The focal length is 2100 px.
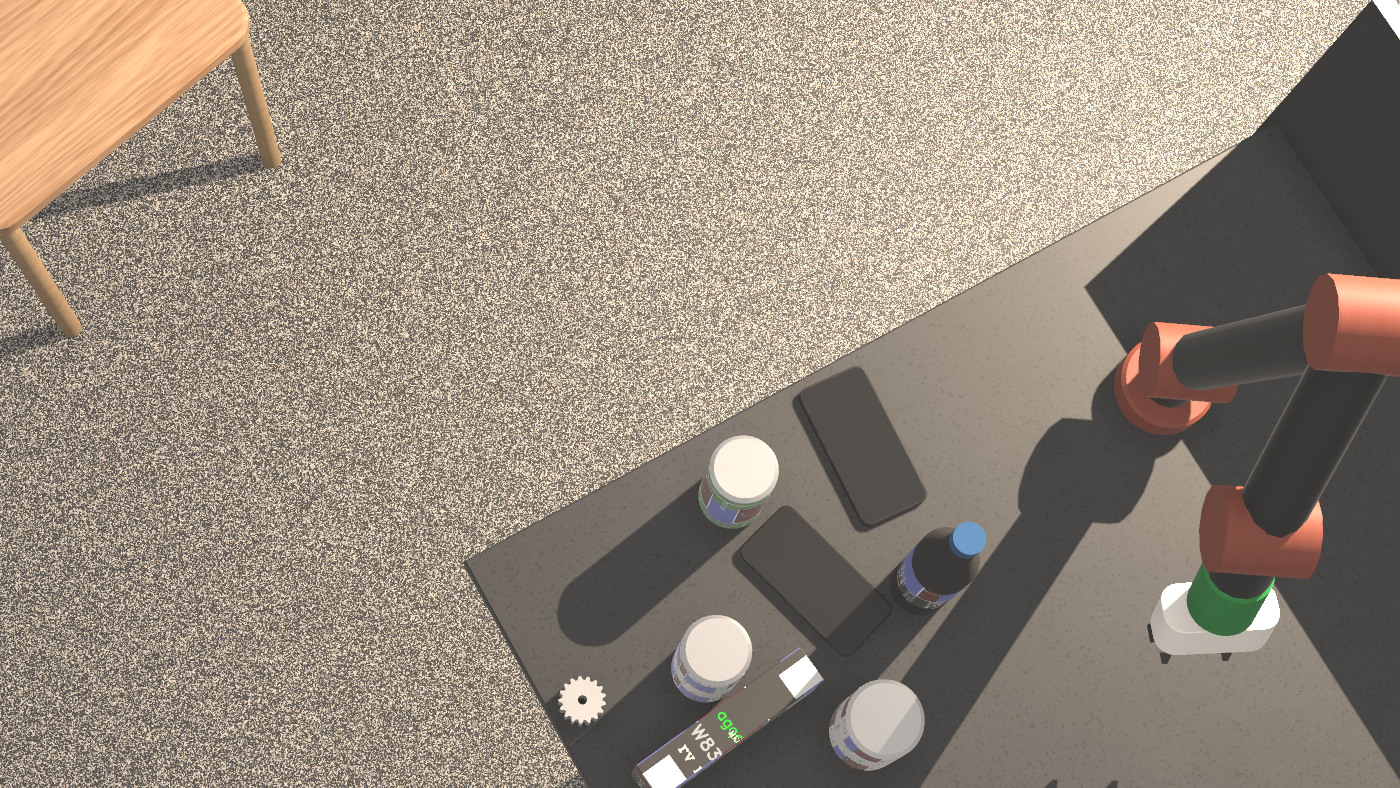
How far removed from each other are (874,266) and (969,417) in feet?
3.399

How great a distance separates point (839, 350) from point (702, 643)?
4.055ft

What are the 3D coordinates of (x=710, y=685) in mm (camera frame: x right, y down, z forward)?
(10, 267, 1918)

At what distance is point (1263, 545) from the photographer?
1.731 metres

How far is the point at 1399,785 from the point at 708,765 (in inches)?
27.25

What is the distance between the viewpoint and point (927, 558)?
1.930m

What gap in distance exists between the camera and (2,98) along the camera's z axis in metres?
2.611

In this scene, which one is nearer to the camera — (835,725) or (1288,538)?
(1288,538)

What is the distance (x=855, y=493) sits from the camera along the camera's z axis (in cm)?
209.4

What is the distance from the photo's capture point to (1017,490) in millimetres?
2118

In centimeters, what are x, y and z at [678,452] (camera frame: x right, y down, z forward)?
(-2.2, 5.9, 209.7)

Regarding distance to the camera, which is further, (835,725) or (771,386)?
(771,386)

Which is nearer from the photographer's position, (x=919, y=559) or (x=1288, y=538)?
(x=1288, y=538)

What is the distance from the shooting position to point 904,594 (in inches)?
79.99

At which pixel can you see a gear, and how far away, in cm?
(585, 693), 200.2 cm

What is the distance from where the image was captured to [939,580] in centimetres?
193.2

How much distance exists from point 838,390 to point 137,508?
1.257 metres

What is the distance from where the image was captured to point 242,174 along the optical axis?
3097mm

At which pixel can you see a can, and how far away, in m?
(877,725), 1.930 m
